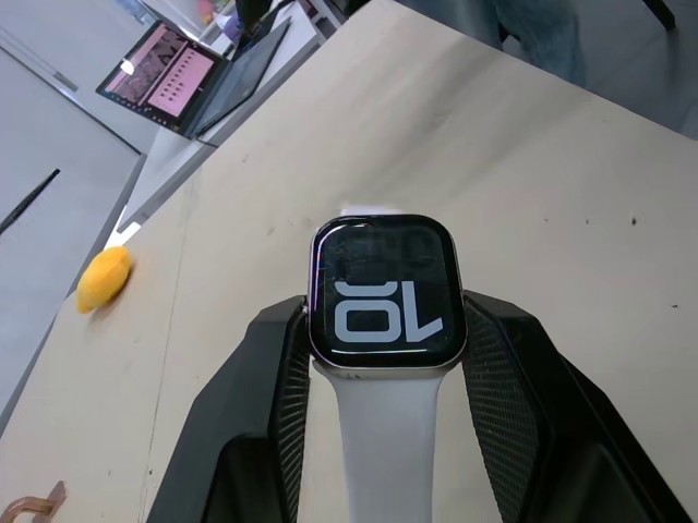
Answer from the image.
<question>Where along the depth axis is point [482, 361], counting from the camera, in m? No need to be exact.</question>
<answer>The depth is 0.08 meters.</answer>
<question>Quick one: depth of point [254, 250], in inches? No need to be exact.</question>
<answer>Looks like 17 inches.</answer>
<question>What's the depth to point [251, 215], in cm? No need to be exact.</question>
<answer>I'd say 48 centimeters.</answer>
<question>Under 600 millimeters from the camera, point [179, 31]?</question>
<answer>no</answer>
